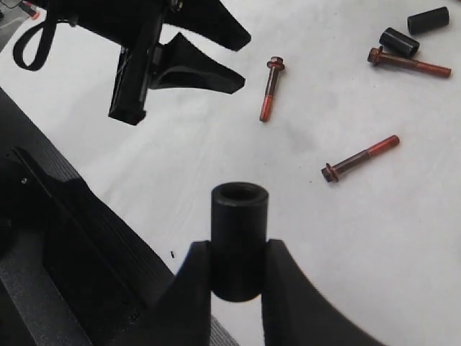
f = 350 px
The camera sees the black sleeve at a depth of 4 inches.
